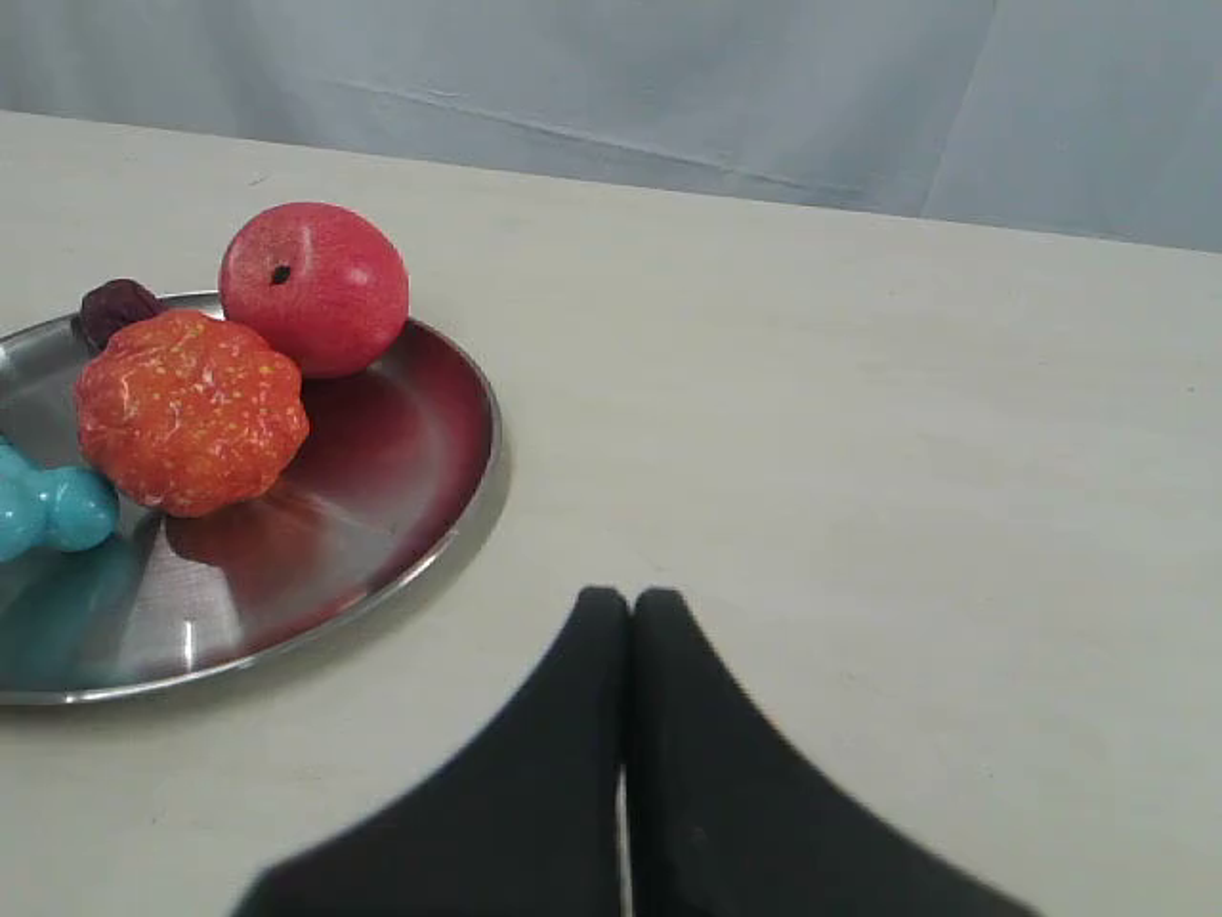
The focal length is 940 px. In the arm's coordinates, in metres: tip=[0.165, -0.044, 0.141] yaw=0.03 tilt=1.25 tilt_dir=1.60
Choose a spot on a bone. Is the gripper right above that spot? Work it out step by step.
Bone: at (48, 509)
Spot straight below the gripper: below the picture
Gap right in the picture ≈ -0.209 m
Gap up in the picture ≈ 0.183 m
Picture right, in the arm's axes = (cos(yaw), sin(yaw)) = (cos(0.03), sin(0.03)) = (1.000, 0.030)
Picture up, in the arm's axes = (-sin(yaw), cos(yaw)) = (-0.030, 1.000)
Move = gap right · picture right + gap up · picture up = -0.209 · (1.000, 0.030) + 0.183 · (-0.030, 1.000) = (-0.214, 0.177) m
New position = tip + move = (0.165, -0.044) + (-0.214, 0.177) = (-0.049, 0.133) m
Length of the move = √((-0.214)² + 0.177²) = 0.278 m
Lined up (within 0.02 m)? 0.278 ≥ 0.02, so no
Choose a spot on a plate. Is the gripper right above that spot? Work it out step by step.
Plate: at (365, 545)
Spot straight below the gripper: below the picture
Gap right in the picture ≈ -0.095 m
Gap up in the picture ≈ 0.189 m
Picture right, in the arm's axes = (cos(yaw), sin(yaw)) = (cos(0.03), sin(0.03)) = (1.000, 0.030)
Picture up, in the arm's axes = (-sin(yaw), cos(yaw)) = (-0.030, 1.000)
Move = gap right · picture right + gap up · picture up = -0.095 · (1.000, 0.030) + 0.189 · (-0.030, 1.000) = (-0.101, 0.186) m
New position = tip + move = (0.165, -0.044) + (-0.101, 0.186) = (0.064, 0.142) m
Length of the move = √((-0.101)² + 0.186²) = 0.212 m
Lined up (within 0.02 m)? 0.212 ≥ 0.02, so no
